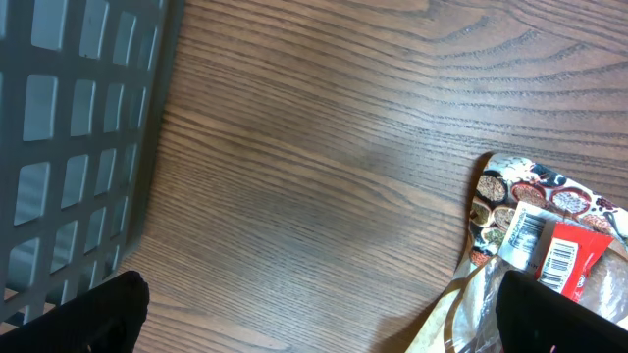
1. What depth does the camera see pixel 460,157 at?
8.8 inches
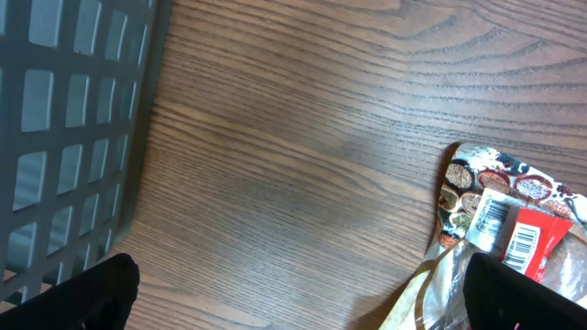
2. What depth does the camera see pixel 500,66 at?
8.2 inches
